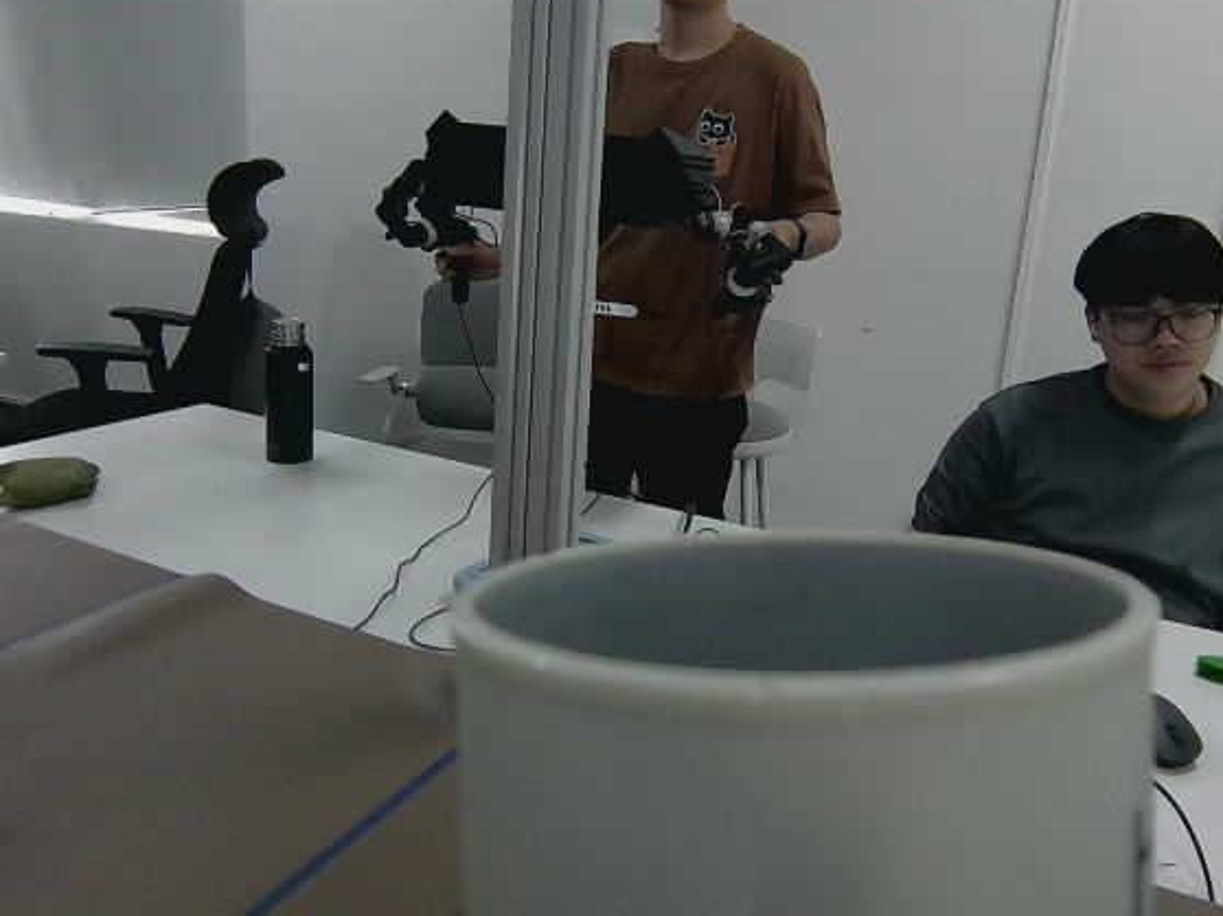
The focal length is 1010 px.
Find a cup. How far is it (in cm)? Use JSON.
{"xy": [844, 724], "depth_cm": 10.4}
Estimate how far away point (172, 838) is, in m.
0.613
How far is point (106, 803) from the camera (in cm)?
63.7
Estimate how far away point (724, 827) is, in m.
0.105
